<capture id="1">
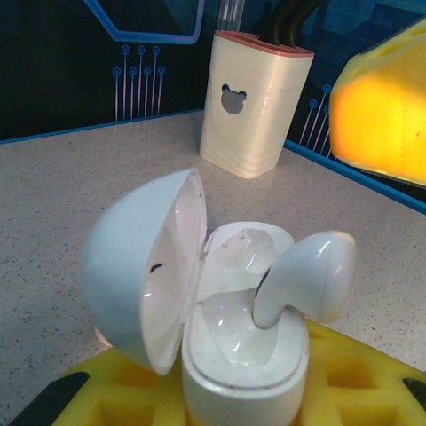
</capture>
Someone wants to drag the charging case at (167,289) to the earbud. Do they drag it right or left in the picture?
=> right
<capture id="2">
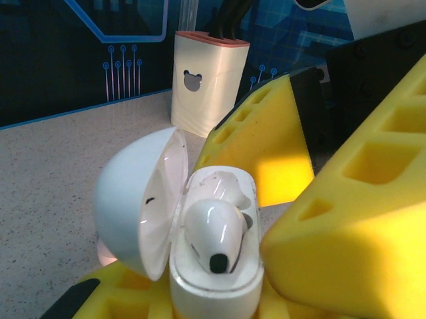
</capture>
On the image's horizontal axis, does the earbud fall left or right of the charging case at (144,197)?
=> right
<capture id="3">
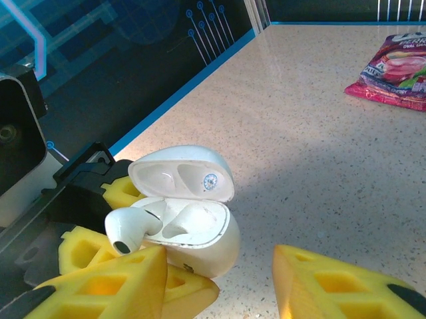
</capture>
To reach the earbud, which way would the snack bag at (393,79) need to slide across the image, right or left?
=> left
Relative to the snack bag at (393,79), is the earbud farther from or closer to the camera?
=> closer
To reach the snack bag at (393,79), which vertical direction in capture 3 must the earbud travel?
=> up
